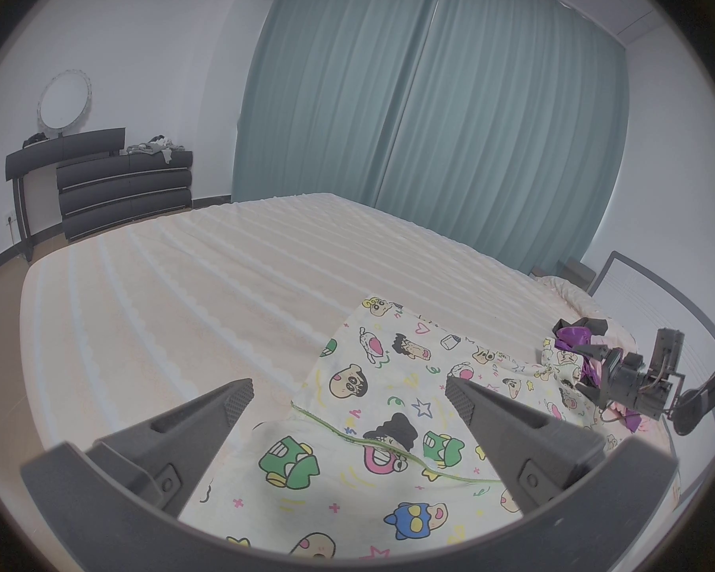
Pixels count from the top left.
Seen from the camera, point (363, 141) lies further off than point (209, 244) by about 94.6cm.
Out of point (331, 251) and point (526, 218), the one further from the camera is point (526, 218).
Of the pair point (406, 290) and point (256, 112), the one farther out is point (256, 112).
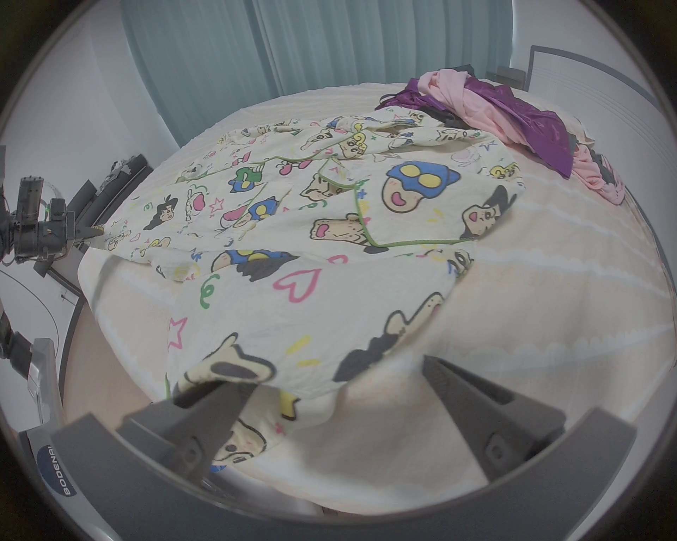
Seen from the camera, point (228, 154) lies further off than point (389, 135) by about 10.3cm.
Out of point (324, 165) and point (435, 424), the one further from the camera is point (324, 165).
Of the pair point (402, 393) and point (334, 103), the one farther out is point (334, 103).
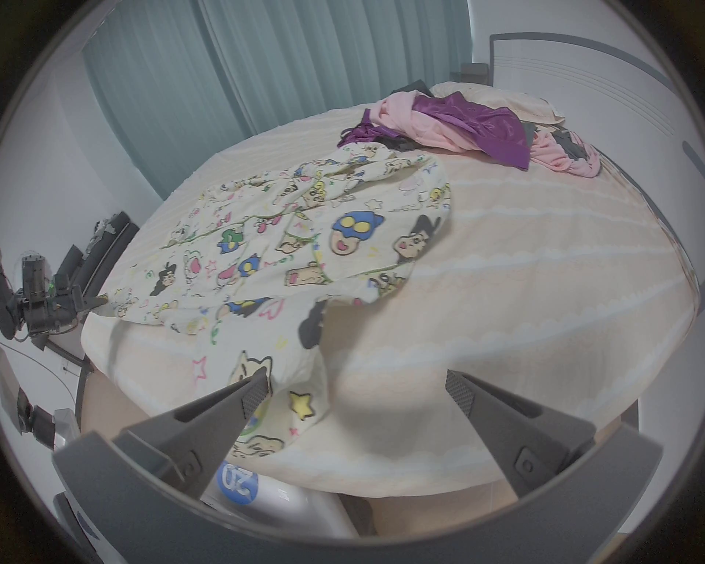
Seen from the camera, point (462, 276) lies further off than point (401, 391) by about 4.0cm.
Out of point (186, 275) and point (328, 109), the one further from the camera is point (328, 109).
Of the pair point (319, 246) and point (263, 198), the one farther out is point (263, 198).
